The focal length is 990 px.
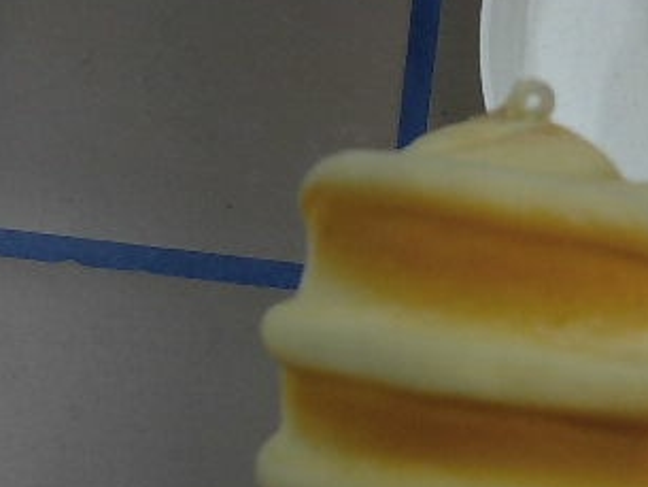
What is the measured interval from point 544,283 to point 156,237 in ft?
0.84

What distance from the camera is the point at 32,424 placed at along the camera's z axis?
371 mm

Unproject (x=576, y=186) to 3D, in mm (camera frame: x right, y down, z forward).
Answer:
(31, -7, 121)

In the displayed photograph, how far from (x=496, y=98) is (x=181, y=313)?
13.5 centimetres

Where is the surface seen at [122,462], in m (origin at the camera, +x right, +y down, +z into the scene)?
(-0.075, 0.082, 0.371)

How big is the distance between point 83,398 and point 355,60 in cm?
15.8

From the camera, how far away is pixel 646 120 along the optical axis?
341 mm

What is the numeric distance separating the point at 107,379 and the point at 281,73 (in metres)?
0.13

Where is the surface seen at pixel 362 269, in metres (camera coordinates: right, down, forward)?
(0.005, 0.003, 0.125)

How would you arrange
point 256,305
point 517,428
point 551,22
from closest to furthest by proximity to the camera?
point 517,428, point 551,22, point 256,305

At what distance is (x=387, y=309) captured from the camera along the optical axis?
0.12m

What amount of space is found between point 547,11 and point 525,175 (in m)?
0.23

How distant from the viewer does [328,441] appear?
12.4cm

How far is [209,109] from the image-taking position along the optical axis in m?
0.35

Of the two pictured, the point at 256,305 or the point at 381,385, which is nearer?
the point at 381,385

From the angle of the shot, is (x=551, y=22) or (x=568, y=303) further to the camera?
(x=551, y=22)

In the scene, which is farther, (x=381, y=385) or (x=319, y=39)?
(x=319, y=39)

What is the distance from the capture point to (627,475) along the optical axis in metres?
0.12

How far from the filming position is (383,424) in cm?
12.0

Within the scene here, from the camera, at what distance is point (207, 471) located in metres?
0.37

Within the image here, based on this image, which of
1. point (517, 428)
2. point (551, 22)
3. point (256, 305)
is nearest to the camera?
point (517, 428)

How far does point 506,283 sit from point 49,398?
284 millimetres

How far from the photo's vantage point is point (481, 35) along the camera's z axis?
0.32 metres
